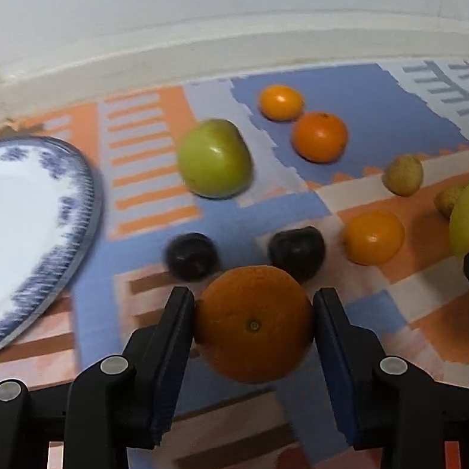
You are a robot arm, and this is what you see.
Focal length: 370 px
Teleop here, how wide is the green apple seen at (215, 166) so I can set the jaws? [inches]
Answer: about 1.7 in
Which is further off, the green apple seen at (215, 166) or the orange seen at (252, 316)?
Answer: the green apple
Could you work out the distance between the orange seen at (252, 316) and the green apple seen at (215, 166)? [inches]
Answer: about 4.9 in
